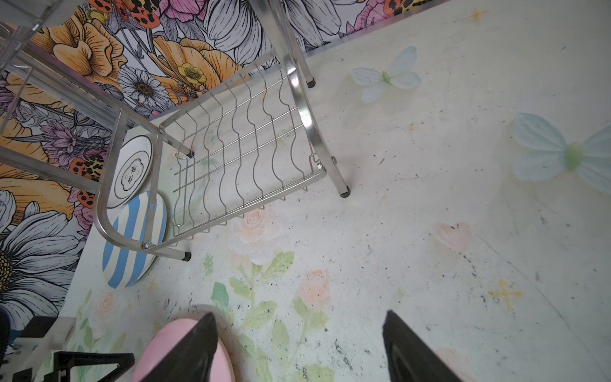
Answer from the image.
Quick one: depth of the surface at (453, 146)? (in centimetres)
27.6
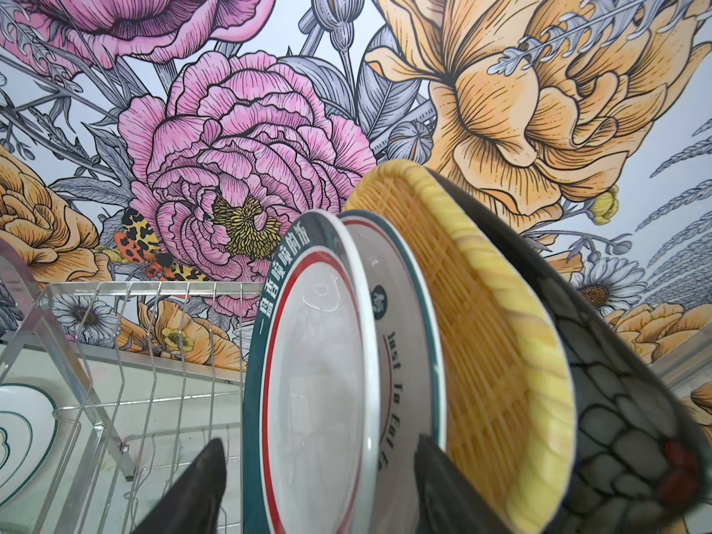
Quick one: depth of the surface at (397, 64)? (in centimetres)
31.1
